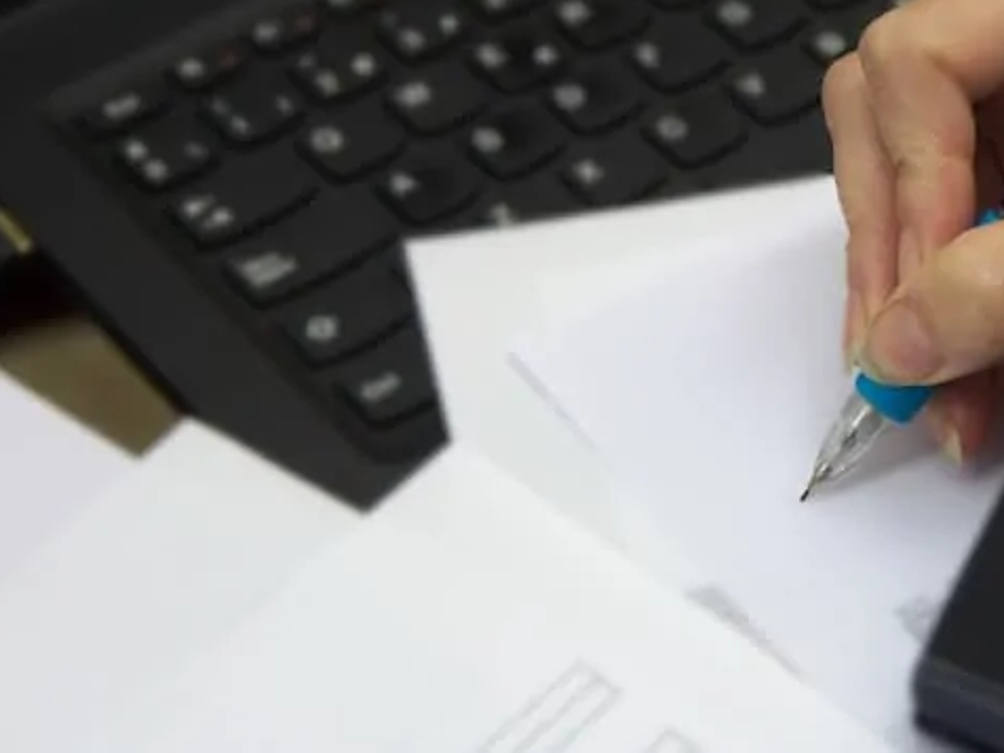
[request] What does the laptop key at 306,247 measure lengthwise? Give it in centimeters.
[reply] The true length of the laptop key at 306,247, not its pixel size, is 3.0 cm.
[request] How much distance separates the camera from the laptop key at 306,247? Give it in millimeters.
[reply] Measured from the camera, the laptop key at 306,247 is 609 mm away.
